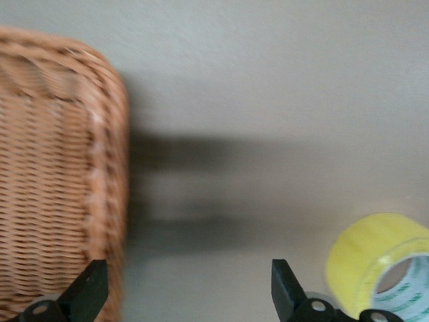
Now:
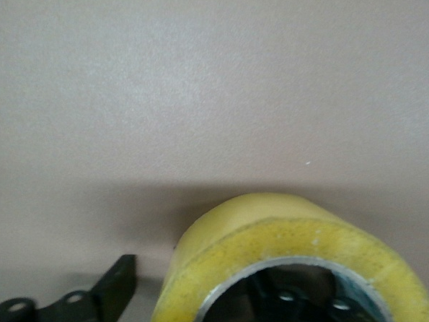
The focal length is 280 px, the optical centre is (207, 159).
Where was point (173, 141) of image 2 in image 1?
[342, 187]
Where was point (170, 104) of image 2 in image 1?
[344, 168]
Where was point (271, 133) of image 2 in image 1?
[392, 183]
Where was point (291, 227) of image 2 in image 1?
[424, 241]
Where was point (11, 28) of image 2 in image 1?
[261, 125]
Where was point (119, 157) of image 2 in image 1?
[313, 197]
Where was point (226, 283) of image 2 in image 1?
[393, 264]
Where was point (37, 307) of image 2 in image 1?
on the gripper
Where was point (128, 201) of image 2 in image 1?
[315, 219]
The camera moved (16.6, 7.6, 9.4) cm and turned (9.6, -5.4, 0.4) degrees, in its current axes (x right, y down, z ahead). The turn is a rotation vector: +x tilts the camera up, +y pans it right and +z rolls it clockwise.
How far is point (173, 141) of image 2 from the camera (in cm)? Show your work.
Same point in image 1: (342, 187)
Lens distortion: small
Without the rotation = (342, 187) rotated by (-9.6, 5.4, -0.4) degrees = (382, 237)
Shift in x = 382 - 173 = 209 px
Pixels from centre = 382 - 207 = 175 px
Depth = (focal length * move right - pixels from centre * move ahead) / shift = (280 * 16.6 - 175 * 9.4) / 209 = (4648 - 1645) / 209 = 3003 / 209 = 14.4 cm
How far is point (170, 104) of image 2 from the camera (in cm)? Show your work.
Same point in image 1: (344, 168)
Lens distortion: small
Without the rotation = (344, 168) rotated by (-9.6, 5.4, -0.4) degrees = (382, 216)
Shift in x = 382 - 170 = 212 px
Pixels from centre = 382 - 207 = 175 px
Depth = (focal length * move right - pixels from centre * move ahead) / shift = (280 * 16.6 - 175 * 9.4) / 212 = (4648 - 1645) / 212 = 3003 / 212 = 14.2 cm
